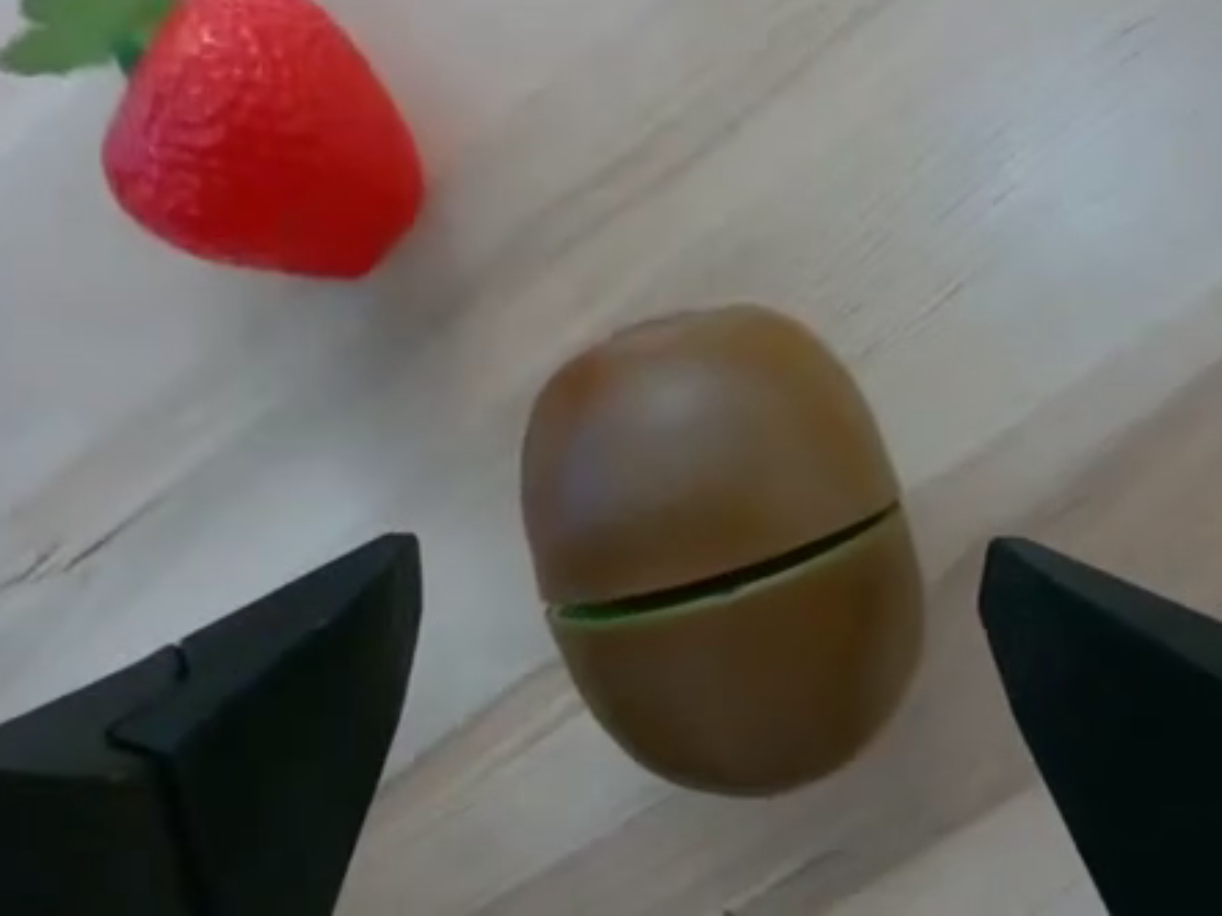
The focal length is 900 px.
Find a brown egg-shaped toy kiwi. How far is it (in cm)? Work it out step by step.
Position in the image: (718, 550)
Edges: (665, 318), (780, 790)
Size in the image = √((780 − 665)² + (790 − 318)²) = 486 px
Physical size ≈ 6.2 cm
Depth = focal length × physical size / size in the image = 900 × 6.2 / 486 = 11.5 cm
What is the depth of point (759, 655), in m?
0.107
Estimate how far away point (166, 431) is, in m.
0.150
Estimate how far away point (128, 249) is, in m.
0.145
